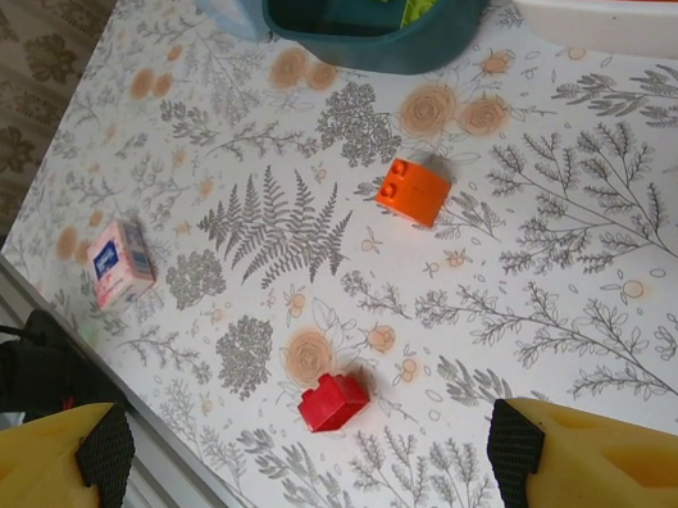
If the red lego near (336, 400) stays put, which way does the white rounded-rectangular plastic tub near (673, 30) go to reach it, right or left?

Left

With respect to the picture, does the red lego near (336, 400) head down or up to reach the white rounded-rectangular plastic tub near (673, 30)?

Up

